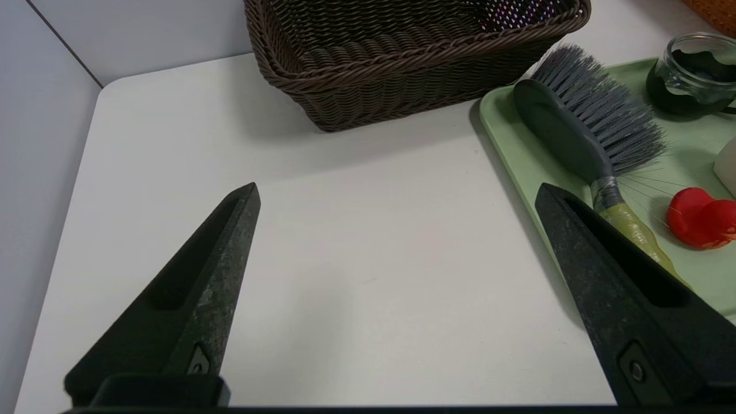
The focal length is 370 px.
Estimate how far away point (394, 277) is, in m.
0.307
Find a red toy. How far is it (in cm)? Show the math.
Location: (698, 215)
Opposite edges: (701, 188), (701, 249)
Apparent size = 249 - 188 = 61 px
Physical size ~ 4.9 cm
Depth = focal length * physical size / apparent size = 370 * 4.9 / 61 = 29.7 cm
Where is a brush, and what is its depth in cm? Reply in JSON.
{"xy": [581, 127], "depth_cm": 31.5}
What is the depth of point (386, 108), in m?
0.379
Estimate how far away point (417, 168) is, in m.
0.363
